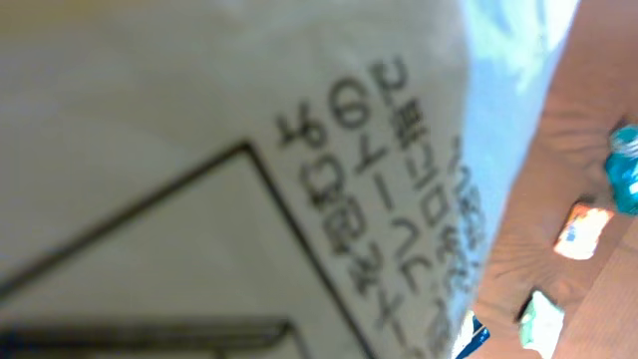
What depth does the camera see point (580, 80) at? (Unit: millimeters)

358 millimeters

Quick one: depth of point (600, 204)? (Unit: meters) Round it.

0.49 meters

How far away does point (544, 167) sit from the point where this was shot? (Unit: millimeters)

385 millimeters

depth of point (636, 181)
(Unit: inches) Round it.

18 inches

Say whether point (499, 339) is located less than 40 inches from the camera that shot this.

Yep

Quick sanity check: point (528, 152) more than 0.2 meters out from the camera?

Yep

